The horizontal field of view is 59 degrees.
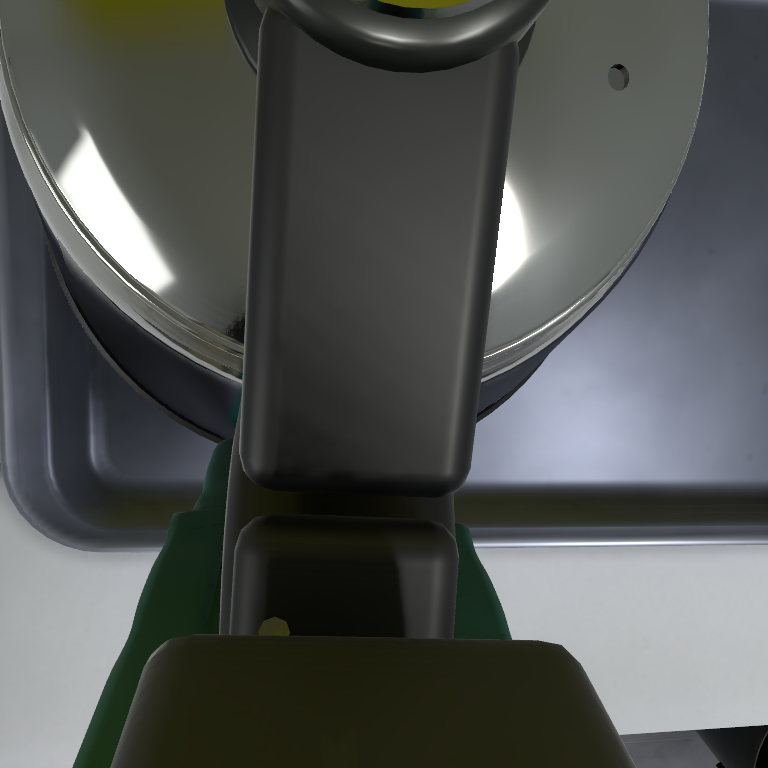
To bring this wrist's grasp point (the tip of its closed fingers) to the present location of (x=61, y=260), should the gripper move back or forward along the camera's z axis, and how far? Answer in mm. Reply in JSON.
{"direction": "back", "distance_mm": 50}

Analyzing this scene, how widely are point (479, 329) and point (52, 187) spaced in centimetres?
5.5

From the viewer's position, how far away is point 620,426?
11.01 inches

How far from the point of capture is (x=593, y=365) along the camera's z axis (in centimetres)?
27.5

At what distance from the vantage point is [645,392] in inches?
10.98

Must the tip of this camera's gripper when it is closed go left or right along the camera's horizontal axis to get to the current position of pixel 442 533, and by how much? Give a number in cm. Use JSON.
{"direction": "right", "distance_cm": 2.2}

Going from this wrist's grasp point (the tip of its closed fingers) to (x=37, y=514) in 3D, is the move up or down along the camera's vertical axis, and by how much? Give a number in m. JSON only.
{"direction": "down", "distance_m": 0.025}

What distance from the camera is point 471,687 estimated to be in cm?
4.4

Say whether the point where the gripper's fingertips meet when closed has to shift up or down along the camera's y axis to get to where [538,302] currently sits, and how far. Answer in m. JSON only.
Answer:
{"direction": "up", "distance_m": 0.032}

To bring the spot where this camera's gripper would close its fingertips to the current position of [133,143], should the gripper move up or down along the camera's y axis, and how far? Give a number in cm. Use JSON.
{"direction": "up", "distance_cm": 4.9}

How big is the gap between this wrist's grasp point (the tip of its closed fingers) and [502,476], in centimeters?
12.9

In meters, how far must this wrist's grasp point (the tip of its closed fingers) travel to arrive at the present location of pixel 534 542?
0.130

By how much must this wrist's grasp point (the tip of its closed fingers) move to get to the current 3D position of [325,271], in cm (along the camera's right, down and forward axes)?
(1.1, -3.2, -10.5)

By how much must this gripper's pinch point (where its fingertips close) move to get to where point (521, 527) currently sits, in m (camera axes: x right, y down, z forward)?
(0.070, 0.035, 0.099)

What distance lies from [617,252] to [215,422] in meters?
0.098

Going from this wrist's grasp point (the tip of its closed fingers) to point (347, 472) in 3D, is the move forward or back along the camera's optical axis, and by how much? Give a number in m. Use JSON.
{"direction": "back", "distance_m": 0.101}

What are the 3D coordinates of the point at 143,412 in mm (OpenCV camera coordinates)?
(-92, 11, 256)

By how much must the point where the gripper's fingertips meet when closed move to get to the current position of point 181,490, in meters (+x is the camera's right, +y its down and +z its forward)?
(-0.063, 0.019, 0.095)

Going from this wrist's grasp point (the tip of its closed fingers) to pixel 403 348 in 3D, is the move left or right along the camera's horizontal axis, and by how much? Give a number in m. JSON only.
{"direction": "right", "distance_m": 0.018}

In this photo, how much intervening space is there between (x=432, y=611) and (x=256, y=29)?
0.208ft
